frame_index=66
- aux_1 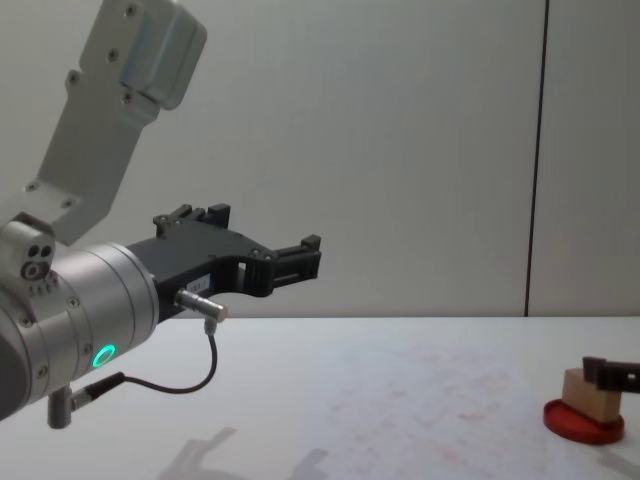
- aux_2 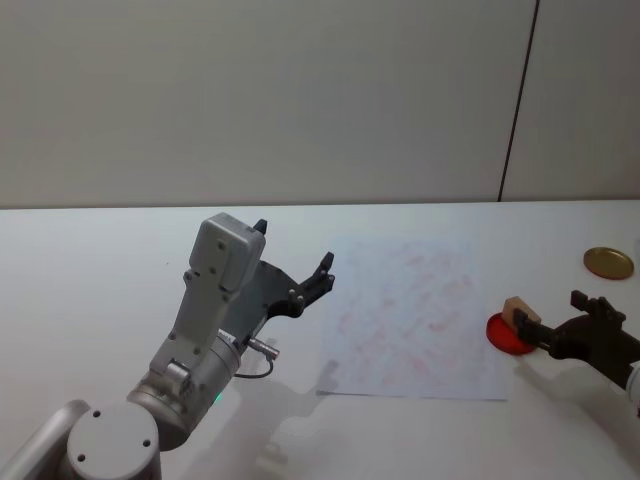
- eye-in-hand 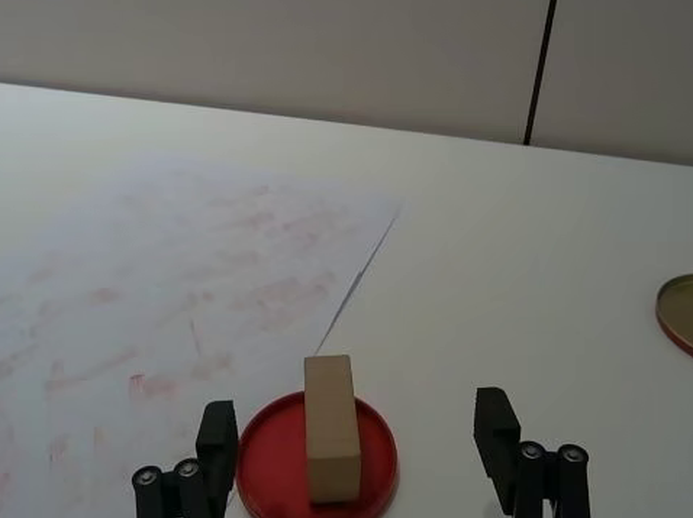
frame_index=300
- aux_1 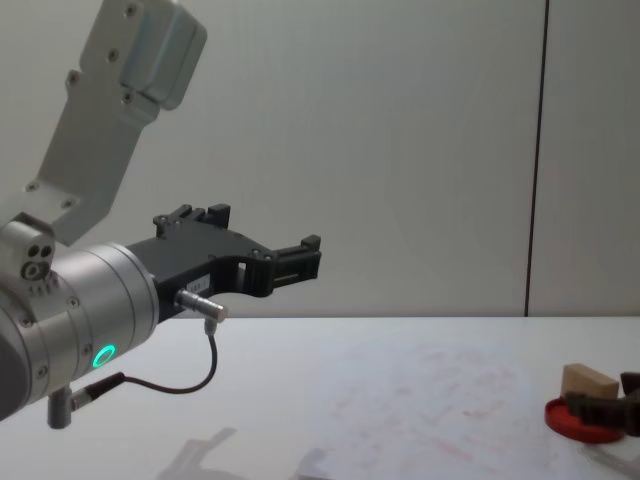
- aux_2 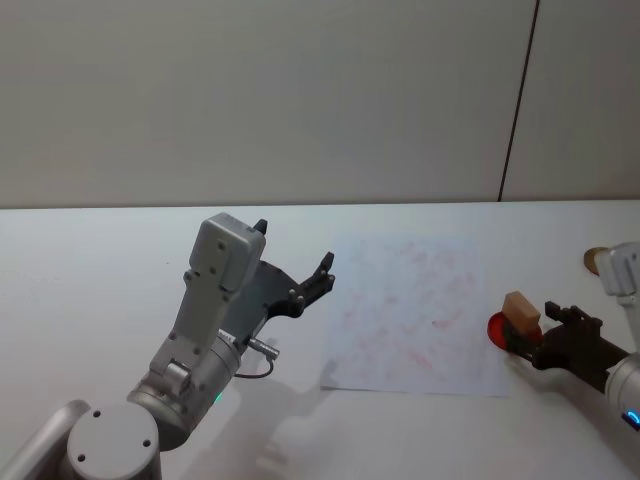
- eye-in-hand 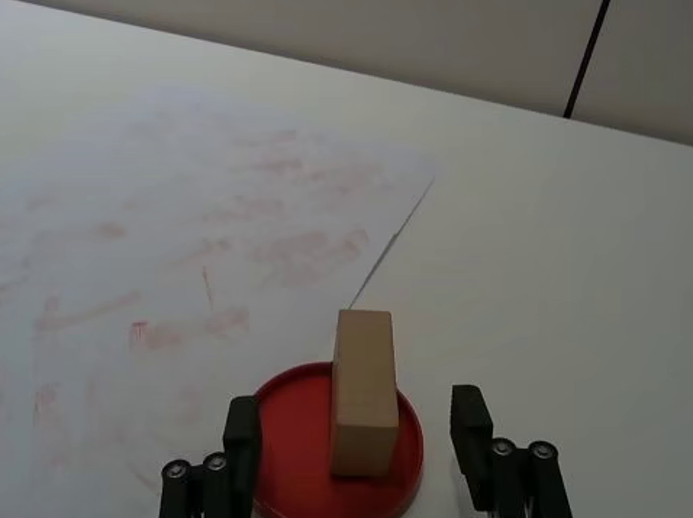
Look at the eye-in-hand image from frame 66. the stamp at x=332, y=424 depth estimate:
208 mm.
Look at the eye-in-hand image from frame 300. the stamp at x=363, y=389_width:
20 mm.
